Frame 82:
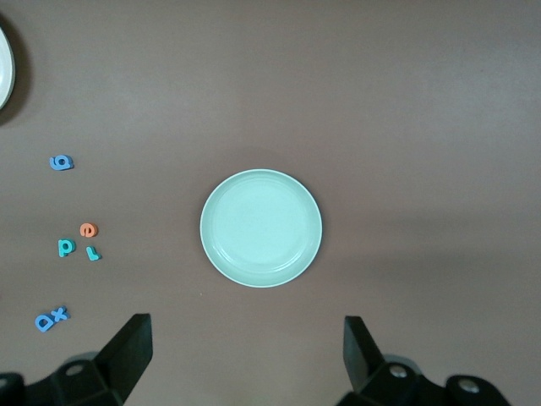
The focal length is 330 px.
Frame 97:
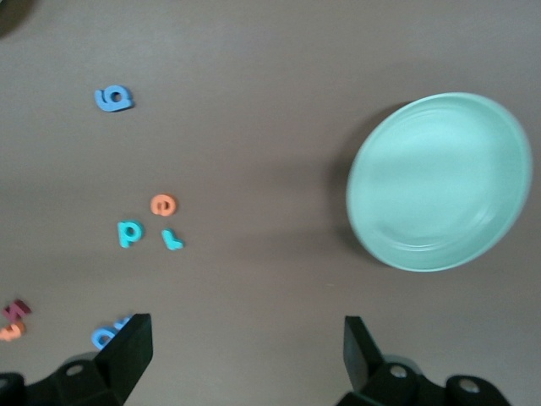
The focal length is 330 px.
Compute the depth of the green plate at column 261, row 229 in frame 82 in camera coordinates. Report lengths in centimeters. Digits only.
55.4
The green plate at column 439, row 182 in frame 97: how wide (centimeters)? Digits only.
20.1
